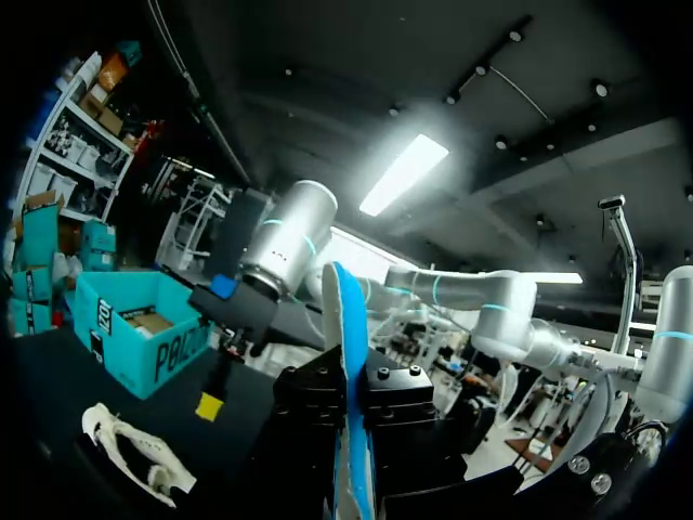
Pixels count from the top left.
Estimate depth: the surface at (453, 186). Use a full sentence.
=> The estimated depth of the surface at (453, 186) from the camera is 9.1 ft.
Estimate depth: the surface at (297, 125). Use a full sentence.
=> The estimated depth of the surface at (297, 125) from the camera is 9.2 ft.
Estimate depth: the surface at (527, 168). Use a full sentence.
=> The estimated depth of the surface at (527, 168) from the camera is 5.0 ft.
Estimate depth: the surface at (470, 115). Use a full sentence.
=> The estimated depth of the surface at (470, 115) from the camera is 5.3 ft.
Estimate depth: the surface at (185, 307). Use a full sentence.
=> The estimated depth of the surface at (185, 307) from the camera is 2.0 ft.
Estimate depth: the surface at (378, 103). Use a full sentence.
=> The estimated depth of the surface at (378, 103) from the camera is 6.5 ft.
Estimate depth: the surface at (462, 161). Use a full sentence.
=> The surface at (462, 161) appears at a camera distance of 7.4 ft.
how far between the surface at (462, 161) and the surface at (470, 115)
Use a full sentence.
=> The Euclidean distance from the surface at (462, 161) to the surface at (470, 115) measures 2.4 ft.
